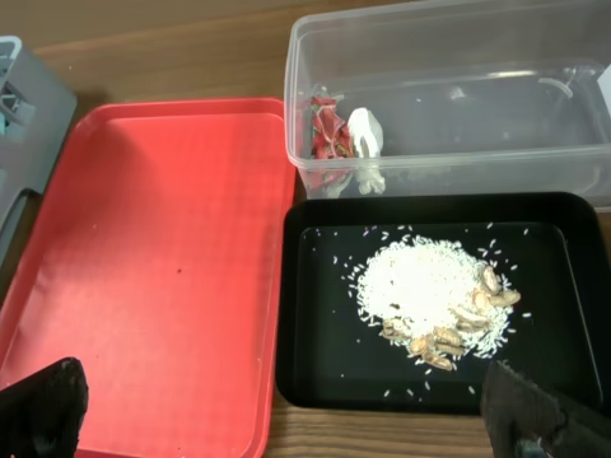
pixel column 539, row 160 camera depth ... 0.33 m
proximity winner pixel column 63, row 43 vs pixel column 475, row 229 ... pixel column 475, row 229
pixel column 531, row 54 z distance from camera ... 0.45 m
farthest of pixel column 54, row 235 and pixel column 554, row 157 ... pixel column 54, row 235
